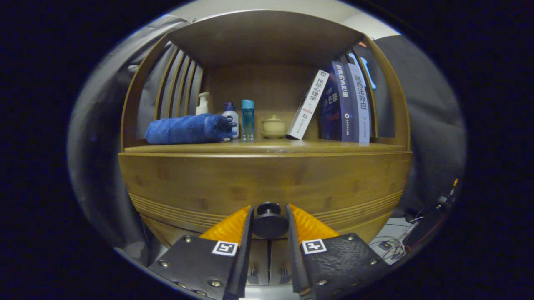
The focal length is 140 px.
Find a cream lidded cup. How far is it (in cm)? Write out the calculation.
Position in the image: (273, 124)
Edge pixels: (262, 126), (285, 126)
Size in the image = 285 - 262 = 23 px
Actual size ≈ 7.0 cm
Distance = focal length · actual size / size in the image = 140 · 7.0 / 23 = 42.6 cm
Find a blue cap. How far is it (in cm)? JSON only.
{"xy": [229, 106], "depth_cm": 40.4}
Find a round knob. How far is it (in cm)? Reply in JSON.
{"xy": [269, 220], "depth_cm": 11.0}
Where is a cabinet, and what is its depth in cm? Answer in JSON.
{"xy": [267, 179], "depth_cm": 14.0}
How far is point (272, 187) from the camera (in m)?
0.142
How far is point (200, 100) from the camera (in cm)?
38.2
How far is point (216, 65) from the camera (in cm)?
40.8
